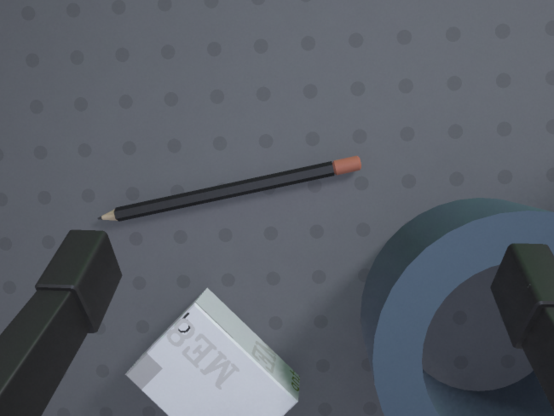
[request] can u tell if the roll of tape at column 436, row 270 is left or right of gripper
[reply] right
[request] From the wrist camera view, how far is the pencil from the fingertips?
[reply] around 9.7 cm
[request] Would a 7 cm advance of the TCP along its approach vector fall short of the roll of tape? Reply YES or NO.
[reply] NO
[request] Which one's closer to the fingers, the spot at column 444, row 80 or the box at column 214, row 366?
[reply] the box
